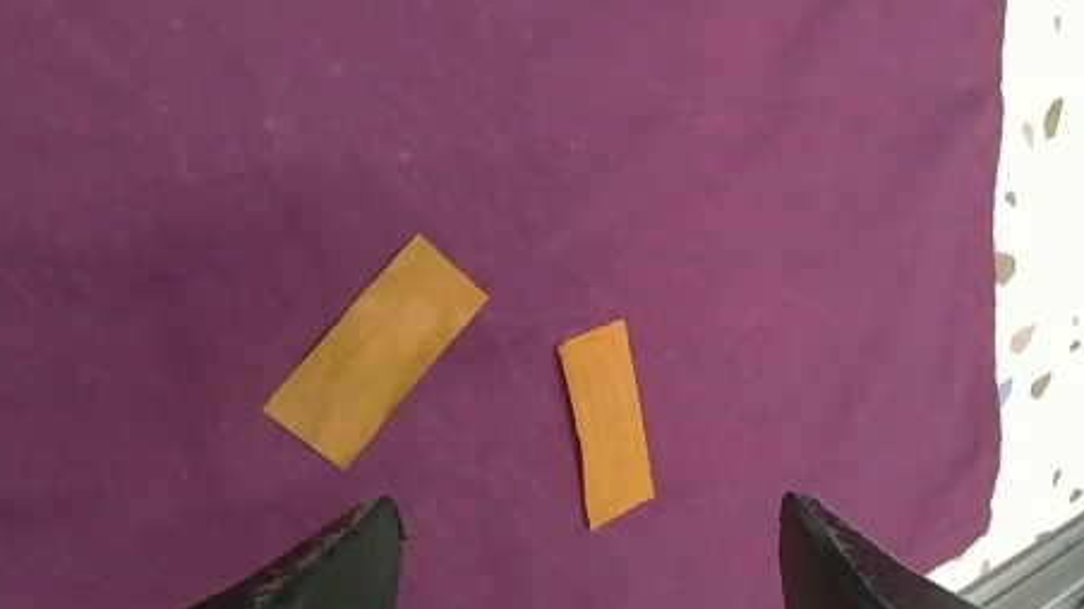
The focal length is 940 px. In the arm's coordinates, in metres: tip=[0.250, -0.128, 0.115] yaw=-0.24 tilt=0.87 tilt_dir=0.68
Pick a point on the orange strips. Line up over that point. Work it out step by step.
Orange strips: at (375, 382)
Going straight down, the gripper lands at: (364, 389)
Offset right in the picture: about 0.003 m
Offset up in the picture: about 0.002 m
Picture right, in the arm's axes = (cos(yaw), sin(yaw)) = (cos(-0.24), sin(-0.24)) = (0.971, -0.238)
Picture up, in the arm's axes = (-sin(yaw), cos(yaw)) = (0.238, 0.971)
Move = offset right * picture right + offset up * picture up = 0.003 * (0.971, -0.238) + 0.002 * (0.238, 0.971) = (0.003, 0.001) m
Target = tip + move = (0.250, -0.128) + (0.003, 0.001) = (0.253, -0.127) m
Distance to move = sqrt(0.003^2 + 0.001^2) = 0.003 m
Lined up to begin with (within 0.02 m)? 0.003 < 0.02, so yes
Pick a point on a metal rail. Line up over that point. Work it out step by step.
Metal rail: at (1013, 586)
Going straight down, the gripper lands at: (364, 389)
Offset right in the picture: about 0.315 m
Offset up in the picture: about -0.140 m
Picture right, in the arm's axes = (cos(yaw), sin(yaw)) = (cos(-0.24), sin(-0.24)) = (0.971, -0.238)
Picture up, in the arm's axes = (-sin(yaw), cos(yaw)) = (0.238, 0.971)
Move = offset right * picture right + offset up * picture up = 0.315 * (0.971, -0.238) + (-0.140) * (0.238, 0.971) = (0.273, -0.211) m
Target = tip + move = (0.250, -0.128) + (0.273, -0.211) = (0.523, -0.339) m
Distance to move = sqrt(0.273^2 + (-0.211)^2) = 0.345 m
Lined up to begin with (within 0.02 m)? 0.345 >= 0.02, so no
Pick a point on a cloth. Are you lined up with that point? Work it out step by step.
Cloth: at (461, 10)
Going straight down, the gripper lands at: (364, 389)
Offset right in the picture: about 0.029 m
Offset up in the picture: about 0.092 m
Picture right, in the arm's axes = (cos(yaw), sin(yaw)) = (cos(-0.24), sin(-0.24)) = (0.971, -0.238)
Picture up, in the arm's axes = (-sin(yaw), cos(yaw)) = (0.238, 0.971)
Move = offset right * picture right + offset up * picture up = 0.029 * (0.971, -0.238) + 0.092 * (0.238, 0.971) = (0.050, 0.082) m
Target = tip + move = (0.250, -0.128) + (0.050, 0.082) = (0.300, -0.046) m
Distance to move = sqrt(0.050^2 + 0.082^2) = 0.096 m
Lined up (within 0.02 m)? 0.096 >= 0.02, so no
